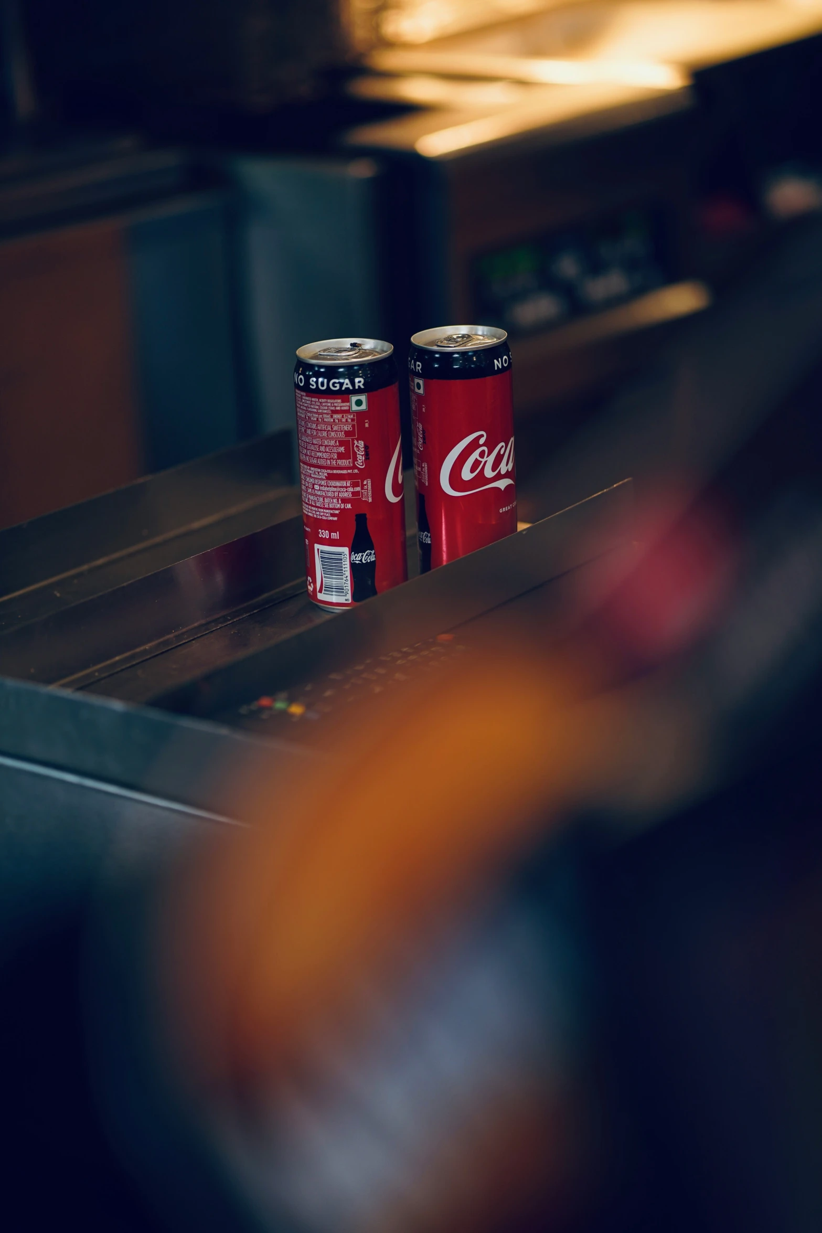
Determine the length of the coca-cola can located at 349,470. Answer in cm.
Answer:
I'd say 14.5 centimeters.
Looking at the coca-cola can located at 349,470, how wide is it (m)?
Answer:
It measures about 0.056 meters.
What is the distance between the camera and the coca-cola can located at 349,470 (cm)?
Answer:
Somewhere near 115.7 centimeters.
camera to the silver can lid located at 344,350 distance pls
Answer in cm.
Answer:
Depth: 118.2 centimeters.
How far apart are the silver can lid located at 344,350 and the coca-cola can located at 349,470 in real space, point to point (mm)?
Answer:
Straight line: 73 millimeters.
